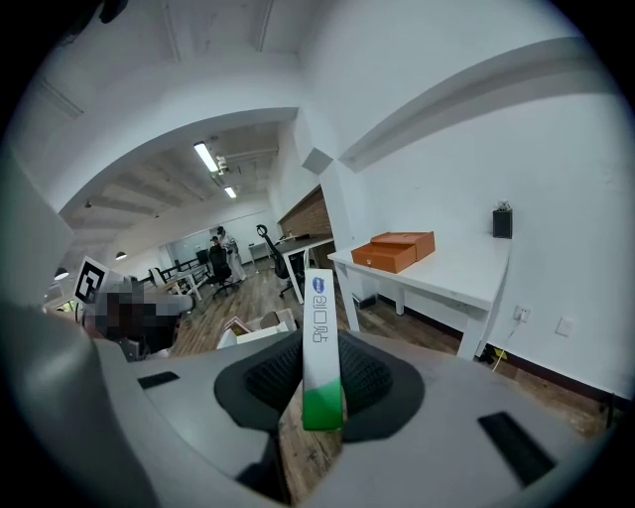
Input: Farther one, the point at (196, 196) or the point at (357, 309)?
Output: the point at (196, 196)
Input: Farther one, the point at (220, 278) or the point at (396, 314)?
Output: the point at (220, 278)
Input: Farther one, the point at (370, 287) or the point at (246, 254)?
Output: the point at (246, 254)
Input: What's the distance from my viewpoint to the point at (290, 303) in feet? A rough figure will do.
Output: 7 feet
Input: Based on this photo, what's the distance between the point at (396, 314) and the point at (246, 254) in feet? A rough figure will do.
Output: 19 feet
